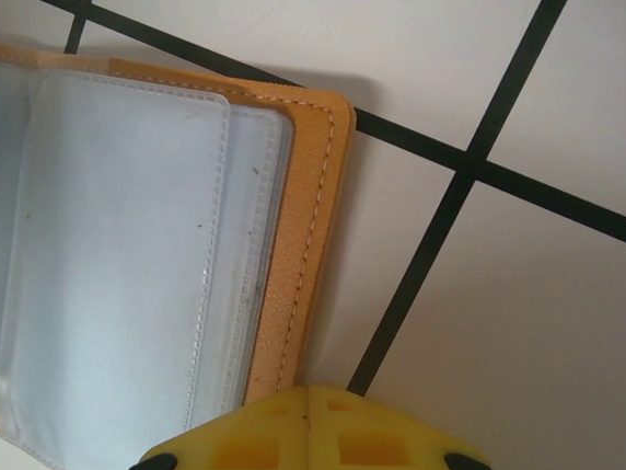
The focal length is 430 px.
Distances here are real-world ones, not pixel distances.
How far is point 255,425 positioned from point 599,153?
7.5 centimetres

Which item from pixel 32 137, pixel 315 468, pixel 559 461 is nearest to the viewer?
pixel 315 468

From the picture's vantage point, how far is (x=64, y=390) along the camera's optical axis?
10.4 centimetres

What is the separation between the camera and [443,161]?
0.083 m

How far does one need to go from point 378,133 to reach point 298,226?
0.024 m

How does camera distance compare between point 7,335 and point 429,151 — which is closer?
point 429,151

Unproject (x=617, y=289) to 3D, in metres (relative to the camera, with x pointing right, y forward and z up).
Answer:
(0.053, 0.076, -0.009)

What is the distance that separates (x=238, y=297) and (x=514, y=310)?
53 millimetres

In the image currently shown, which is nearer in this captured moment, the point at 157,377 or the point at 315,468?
the point at 315,468

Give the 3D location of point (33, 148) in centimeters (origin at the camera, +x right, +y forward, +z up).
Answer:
(-6.7, 10.1, 2.1)

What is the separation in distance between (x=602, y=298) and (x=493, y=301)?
0.70 inches

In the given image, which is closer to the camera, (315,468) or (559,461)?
(315,468)

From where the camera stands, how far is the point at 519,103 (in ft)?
0.258

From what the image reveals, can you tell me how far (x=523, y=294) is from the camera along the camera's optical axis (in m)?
0.080

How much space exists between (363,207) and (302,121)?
0.021 metres

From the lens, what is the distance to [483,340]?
0.270ft

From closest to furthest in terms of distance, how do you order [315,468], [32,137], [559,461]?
[315,468], [559,461], [32,137]

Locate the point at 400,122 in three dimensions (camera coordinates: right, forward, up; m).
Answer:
(0.017, 0.085, 0.022)

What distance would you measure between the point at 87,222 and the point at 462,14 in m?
0.089

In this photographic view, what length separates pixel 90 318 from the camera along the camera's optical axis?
0.099m

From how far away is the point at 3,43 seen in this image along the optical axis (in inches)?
4.47

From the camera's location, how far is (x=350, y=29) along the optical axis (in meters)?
0.087

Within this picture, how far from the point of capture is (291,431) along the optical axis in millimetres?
69
